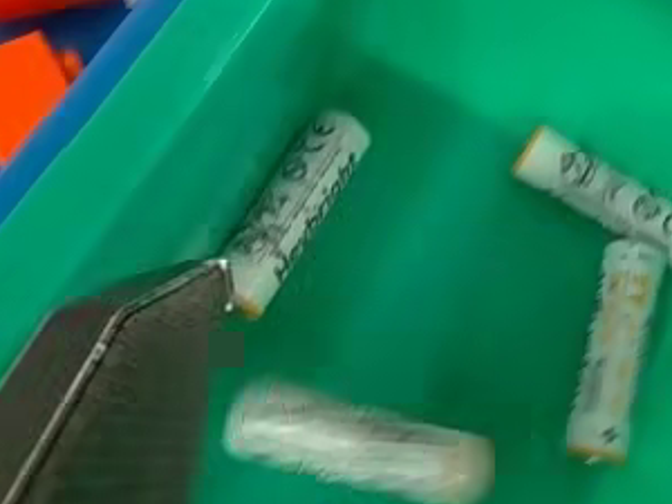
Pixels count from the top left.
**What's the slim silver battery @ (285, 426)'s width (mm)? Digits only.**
15

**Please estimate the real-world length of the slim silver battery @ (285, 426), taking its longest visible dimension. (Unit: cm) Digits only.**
5.7

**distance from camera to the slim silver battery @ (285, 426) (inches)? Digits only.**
7.1

